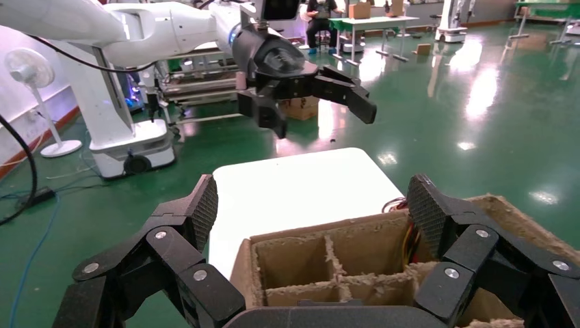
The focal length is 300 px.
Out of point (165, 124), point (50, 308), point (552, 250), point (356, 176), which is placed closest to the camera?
point (552, 250)

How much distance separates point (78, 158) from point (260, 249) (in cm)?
306.8

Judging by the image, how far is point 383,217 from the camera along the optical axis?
1.462 feet

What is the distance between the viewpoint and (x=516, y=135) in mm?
2578

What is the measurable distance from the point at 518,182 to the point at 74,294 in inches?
99.63

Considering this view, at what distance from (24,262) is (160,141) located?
1181mm

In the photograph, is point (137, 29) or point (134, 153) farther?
point (134, 153)

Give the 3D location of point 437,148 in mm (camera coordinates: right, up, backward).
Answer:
(1211, 157, -2475)

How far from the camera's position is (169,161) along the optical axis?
8.413ft

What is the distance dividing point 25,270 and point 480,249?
2.280 m

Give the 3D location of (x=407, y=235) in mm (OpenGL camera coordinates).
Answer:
(175, -103, -449)

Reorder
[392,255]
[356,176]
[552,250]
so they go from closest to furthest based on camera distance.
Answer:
[552,250], [392,255], [356,176]

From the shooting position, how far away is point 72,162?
271.4 cm

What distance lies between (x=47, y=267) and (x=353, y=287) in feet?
6.563

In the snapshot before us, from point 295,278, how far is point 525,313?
39.8 centimetres

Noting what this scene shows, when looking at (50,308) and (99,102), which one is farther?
(99,102)

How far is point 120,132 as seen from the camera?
2.290 metres

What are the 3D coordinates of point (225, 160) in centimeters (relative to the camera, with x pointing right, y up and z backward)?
(-59.0, 5.7, -264.7)

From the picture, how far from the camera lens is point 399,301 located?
38.5 centimetres

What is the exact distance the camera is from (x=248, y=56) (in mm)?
386

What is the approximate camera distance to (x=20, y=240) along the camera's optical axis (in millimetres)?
1860

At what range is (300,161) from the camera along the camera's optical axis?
111.0cm

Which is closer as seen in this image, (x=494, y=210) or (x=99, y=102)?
(x=494, y=210)
